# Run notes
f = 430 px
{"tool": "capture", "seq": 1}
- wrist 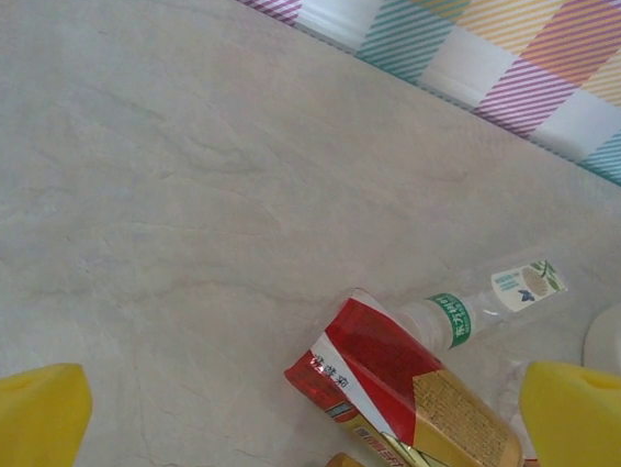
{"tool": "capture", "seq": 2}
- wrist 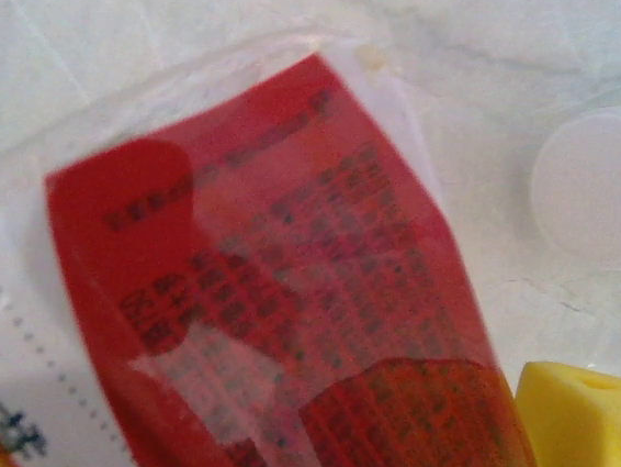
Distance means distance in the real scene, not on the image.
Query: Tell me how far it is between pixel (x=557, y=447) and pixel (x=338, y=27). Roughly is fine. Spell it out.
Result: eleven centimetres
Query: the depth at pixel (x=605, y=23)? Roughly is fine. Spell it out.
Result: fourteen centimetres
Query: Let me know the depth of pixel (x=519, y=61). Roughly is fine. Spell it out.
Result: thirteen centimetres
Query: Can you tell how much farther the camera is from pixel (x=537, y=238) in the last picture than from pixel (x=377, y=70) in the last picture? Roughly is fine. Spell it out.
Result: two centimetres
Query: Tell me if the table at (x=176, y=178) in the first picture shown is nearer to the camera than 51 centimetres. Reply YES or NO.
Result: YES
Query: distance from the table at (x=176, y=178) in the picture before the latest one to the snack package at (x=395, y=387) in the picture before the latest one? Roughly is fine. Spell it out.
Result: twenty-three centimetres
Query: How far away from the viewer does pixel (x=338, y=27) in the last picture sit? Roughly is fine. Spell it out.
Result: eleven centimetres
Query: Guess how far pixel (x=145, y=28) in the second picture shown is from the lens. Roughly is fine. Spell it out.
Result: ten centimetres
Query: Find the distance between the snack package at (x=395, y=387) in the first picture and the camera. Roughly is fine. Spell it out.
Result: twenty-five centimetres
